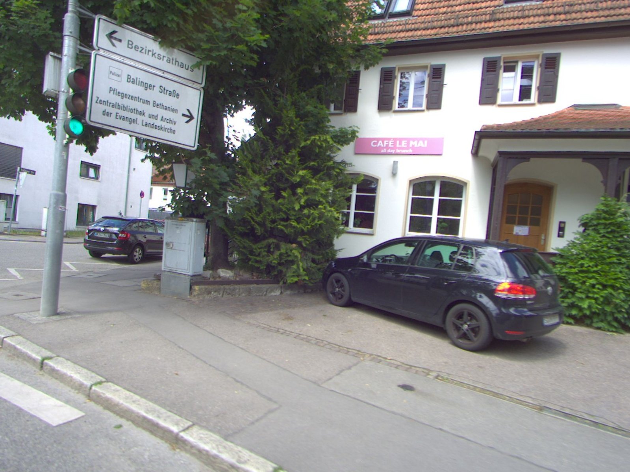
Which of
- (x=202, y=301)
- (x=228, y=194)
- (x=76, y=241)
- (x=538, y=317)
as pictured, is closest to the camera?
(x=538, y=317)

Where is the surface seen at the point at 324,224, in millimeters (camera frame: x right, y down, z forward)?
(170, -204, 7500)

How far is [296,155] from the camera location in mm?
7260

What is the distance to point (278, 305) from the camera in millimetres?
7104

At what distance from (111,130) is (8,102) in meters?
3.95

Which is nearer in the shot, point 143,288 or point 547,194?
point 143,288

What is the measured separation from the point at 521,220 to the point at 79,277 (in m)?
10.4

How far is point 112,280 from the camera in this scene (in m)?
8.57

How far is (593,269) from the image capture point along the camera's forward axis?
23.9 feet

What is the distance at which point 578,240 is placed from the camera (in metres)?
7.37

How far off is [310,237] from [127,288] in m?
3.87

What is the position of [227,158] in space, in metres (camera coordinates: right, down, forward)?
(-1.77, -1.51, 7.84)

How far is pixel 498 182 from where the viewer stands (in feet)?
30.4

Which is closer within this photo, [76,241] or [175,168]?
[175,168]

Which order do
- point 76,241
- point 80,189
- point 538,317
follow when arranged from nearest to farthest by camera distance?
point 538,317 → point 76,241 → point 80,189

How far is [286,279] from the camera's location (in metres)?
7.93

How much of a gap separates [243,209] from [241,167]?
38.5 inches

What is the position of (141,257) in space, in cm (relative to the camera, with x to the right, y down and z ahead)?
(-573, 70, 1258)

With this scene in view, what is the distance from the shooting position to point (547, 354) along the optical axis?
18.2 feet

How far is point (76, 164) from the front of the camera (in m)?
22.7

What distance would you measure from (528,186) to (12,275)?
11.9 metres

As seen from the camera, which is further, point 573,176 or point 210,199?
point 573,176

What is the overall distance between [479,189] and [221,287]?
644cm
